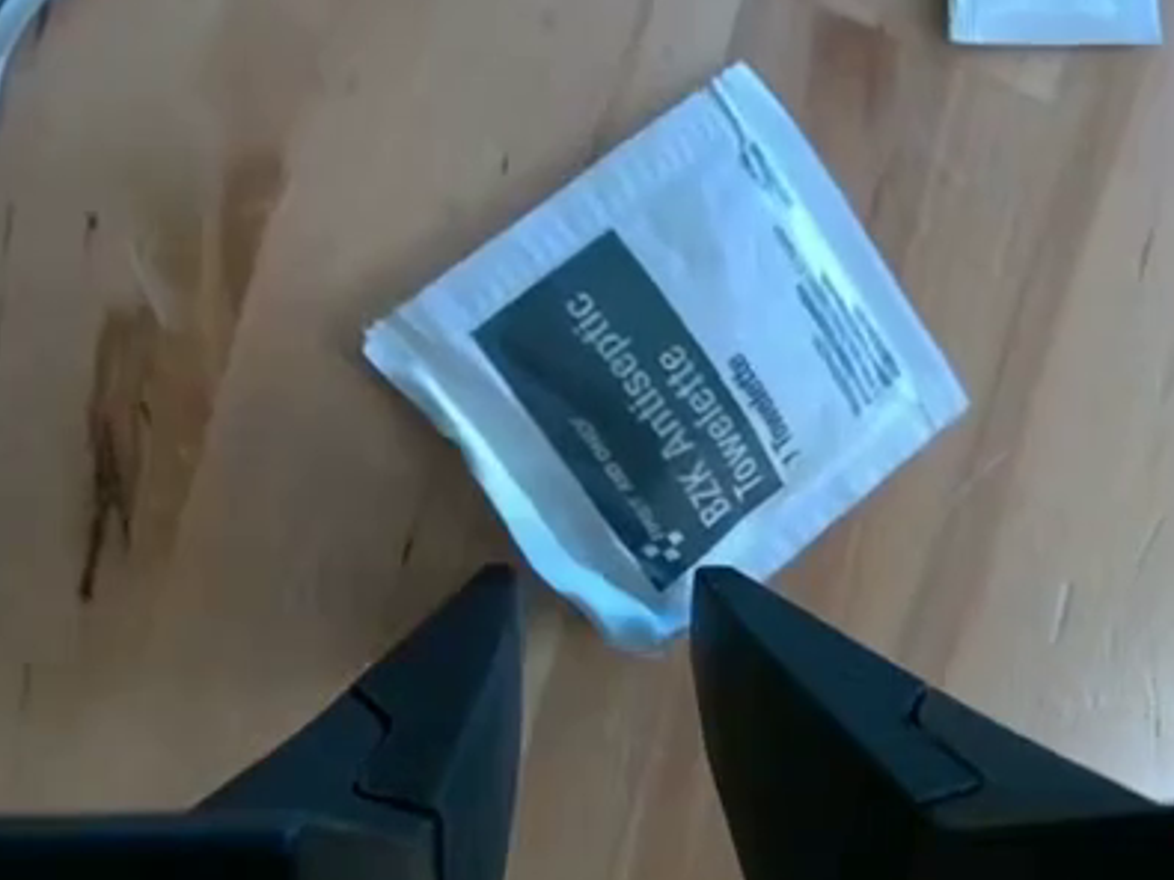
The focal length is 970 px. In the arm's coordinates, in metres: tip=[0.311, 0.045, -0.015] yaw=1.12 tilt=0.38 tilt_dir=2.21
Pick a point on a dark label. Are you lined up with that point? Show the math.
Dark label: pixel (702, 382)
Where the gripper would land: (622, 603)
Offset right in the image ≈ 0.008 m
Offset up in the image ≈ 0.025 m
Image right, in the arm's axes = (cos(yaw), sin(yaw)) = (cos(1.12), sin(1.12)) = (0.436, 0.900)
Image up, in the arm's axes = (-sin(yaw), cos(yaw)) = (-0.900, 0.436)
Move = offset right × image right + offset up × image up = 0.008 × (0.436, 0.900) + 0.025 × (-0.900, 0.436) = (-0.019, 0.018) m
New position = tip + move = (0.311, 0.045) + (-0.019, 0.018) = (0.292, 0.063) m
Length of the move = √((-0.019)² + 0.018²) = 0.026 m
Lined up (within 0.02 m)? 0.026 ≥ 0.02, so no
